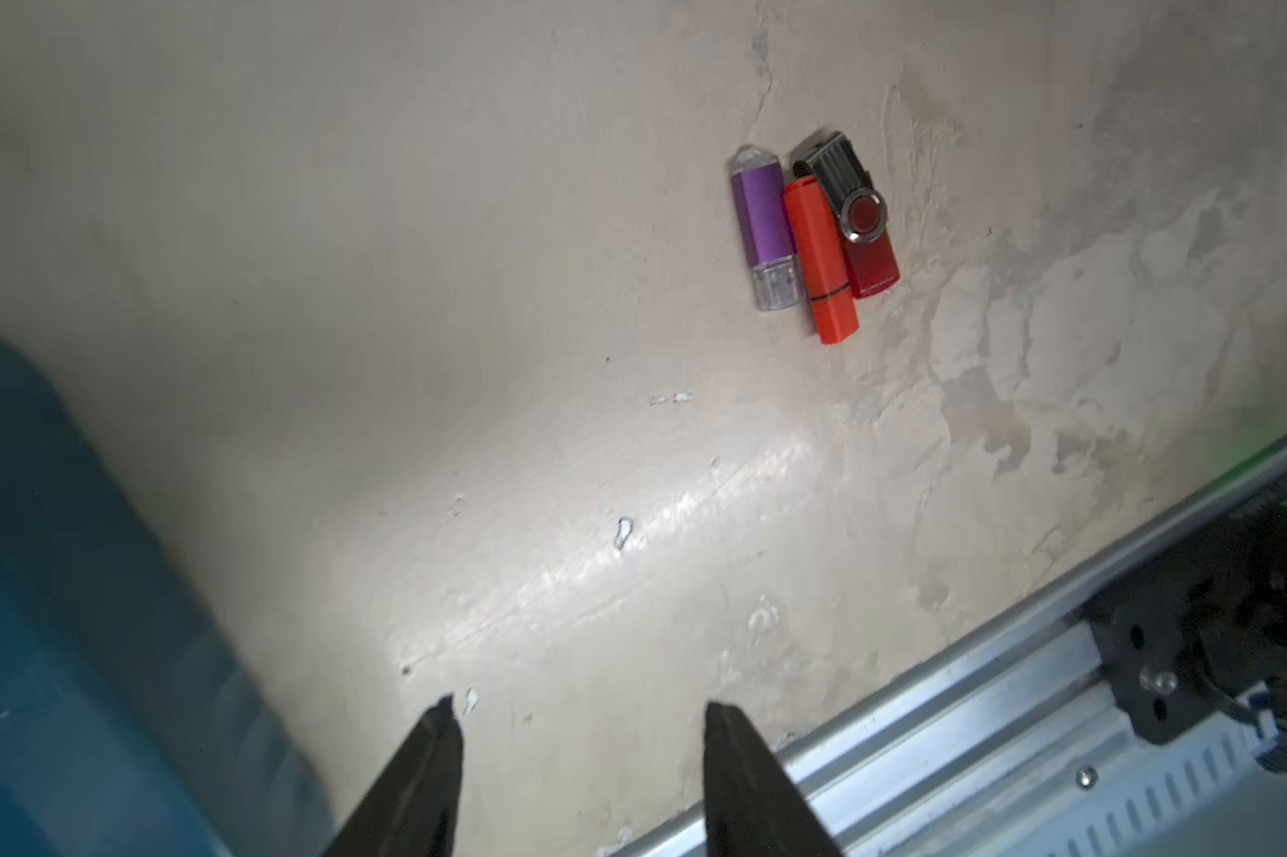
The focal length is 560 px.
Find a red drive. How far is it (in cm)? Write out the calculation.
Position in the image: (827, 164)
Endpoints: (816, 141), (888, 288)
Size in the image = √((888 − 816)² + (288 − 141)²) = 164 px
Actual size ≈ 5.6 cm
Distance from the camera = focal length × actual size / size in the image = 560 × 5.6 / 164 = 19.1 cm
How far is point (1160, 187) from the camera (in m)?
0.232
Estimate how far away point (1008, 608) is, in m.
0.242
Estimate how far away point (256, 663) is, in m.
0.189
